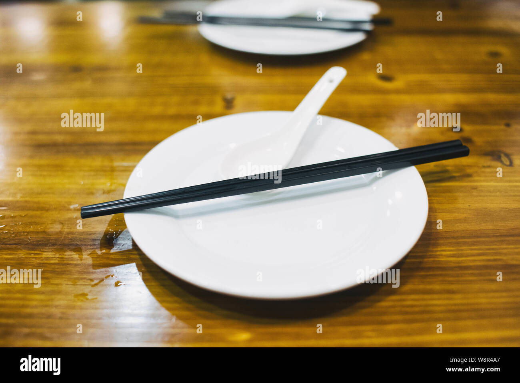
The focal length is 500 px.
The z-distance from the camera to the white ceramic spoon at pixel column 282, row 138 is 35.8 centimeters.
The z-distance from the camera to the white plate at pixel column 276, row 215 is 30.1 centimeters.
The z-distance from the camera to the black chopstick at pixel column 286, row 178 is 30.9 centimeters.
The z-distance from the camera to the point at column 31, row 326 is 26.3 centimeters.
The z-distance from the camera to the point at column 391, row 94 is 44.6 centimeters.
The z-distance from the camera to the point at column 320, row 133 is 36.6 centimeters.
